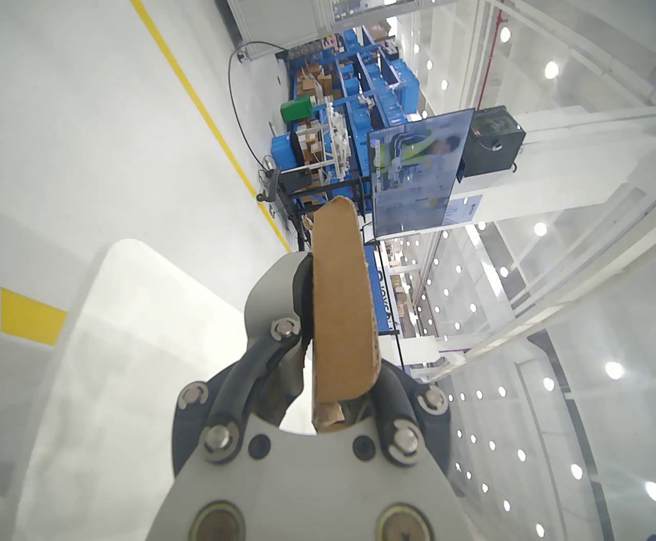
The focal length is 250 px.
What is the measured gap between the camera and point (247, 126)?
2258 millimetres

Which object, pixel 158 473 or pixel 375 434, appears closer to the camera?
pixel 375 434

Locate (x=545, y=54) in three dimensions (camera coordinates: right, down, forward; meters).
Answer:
(3.310, -3.152, 3.049)

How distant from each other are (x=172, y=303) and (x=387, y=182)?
2.39m

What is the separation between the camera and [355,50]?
4.49m

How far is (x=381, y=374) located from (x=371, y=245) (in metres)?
4.18

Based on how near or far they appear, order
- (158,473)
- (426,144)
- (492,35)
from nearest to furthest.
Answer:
(158,473)
(426,144)
(492,35)

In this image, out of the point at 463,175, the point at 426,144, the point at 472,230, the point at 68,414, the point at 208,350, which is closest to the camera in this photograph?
the point at 68,414

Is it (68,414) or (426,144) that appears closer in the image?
(68,414)

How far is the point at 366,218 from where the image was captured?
3232 mm

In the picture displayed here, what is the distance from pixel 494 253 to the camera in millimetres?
5059

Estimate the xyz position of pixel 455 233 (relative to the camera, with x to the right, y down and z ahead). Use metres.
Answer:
(3.417, -0.982, 5.791)

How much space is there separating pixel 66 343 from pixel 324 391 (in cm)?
20.1

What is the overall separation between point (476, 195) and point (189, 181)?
3331 millimetres

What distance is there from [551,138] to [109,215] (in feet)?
14.49

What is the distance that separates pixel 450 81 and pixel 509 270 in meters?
3.96

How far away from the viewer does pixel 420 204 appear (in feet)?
8.35

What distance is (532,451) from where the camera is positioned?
13.587 ft

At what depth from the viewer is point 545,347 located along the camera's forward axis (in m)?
4.20

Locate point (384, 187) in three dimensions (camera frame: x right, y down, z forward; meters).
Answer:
(0.689, -0.845, 2.352)

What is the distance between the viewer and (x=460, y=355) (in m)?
5.80

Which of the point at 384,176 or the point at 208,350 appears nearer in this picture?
the point at 208,350

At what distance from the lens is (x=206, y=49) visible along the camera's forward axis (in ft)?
5.48
